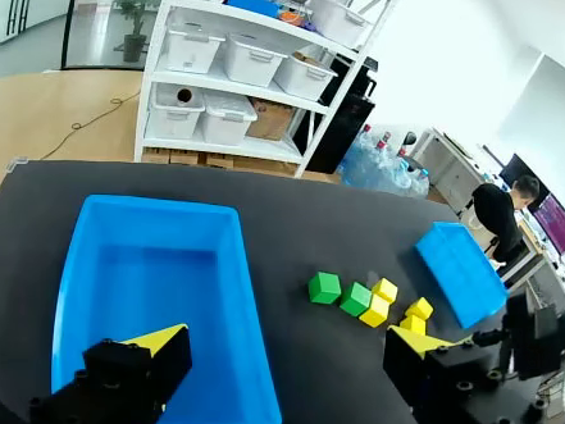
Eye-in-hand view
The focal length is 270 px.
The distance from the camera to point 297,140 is 77.9 in.
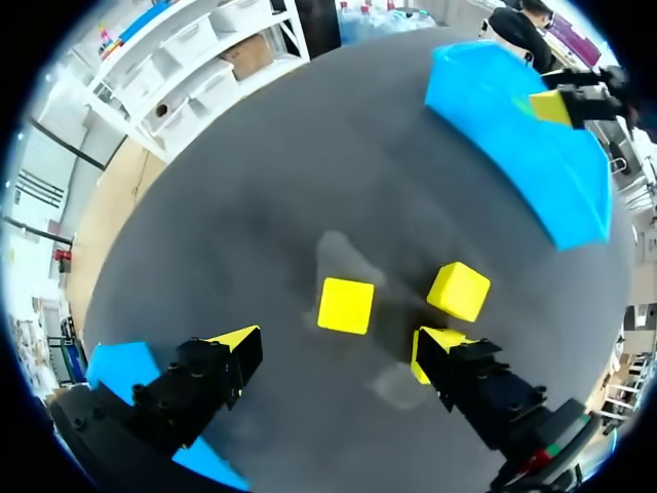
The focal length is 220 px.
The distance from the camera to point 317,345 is 6.0 in.
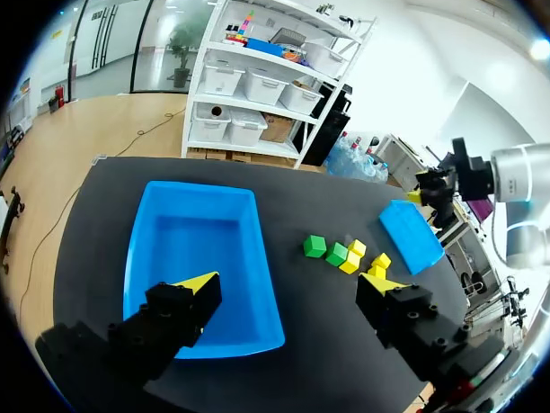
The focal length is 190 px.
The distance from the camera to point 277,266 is 12.0 in.
